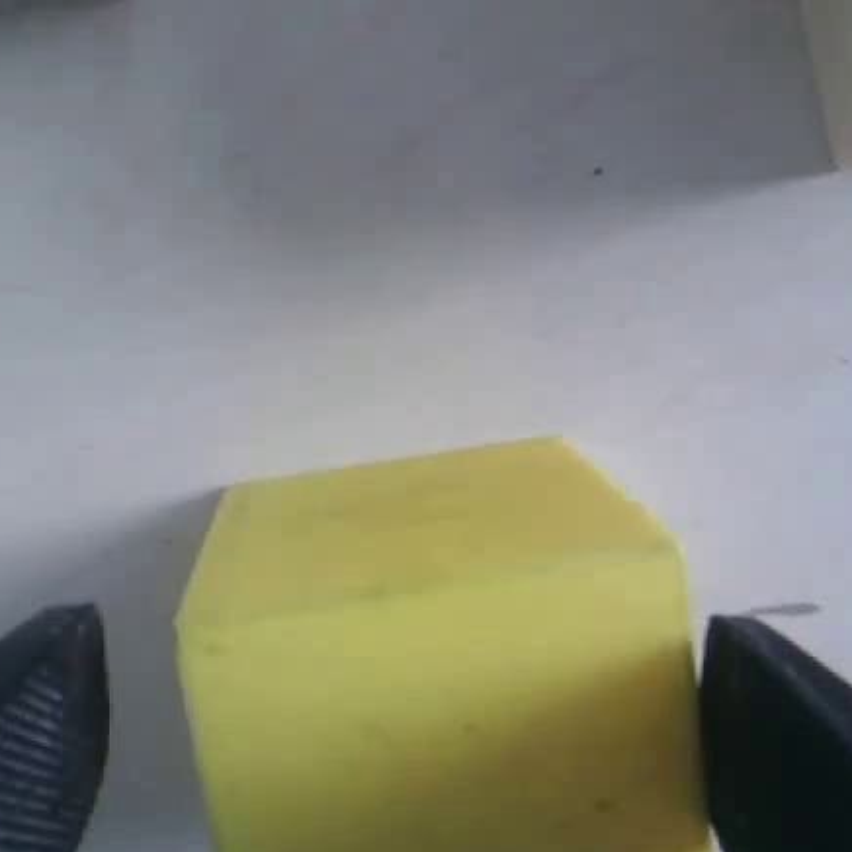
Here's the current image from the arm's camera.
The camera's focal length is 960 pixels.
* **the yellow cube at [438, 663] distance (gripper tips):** 12 mm
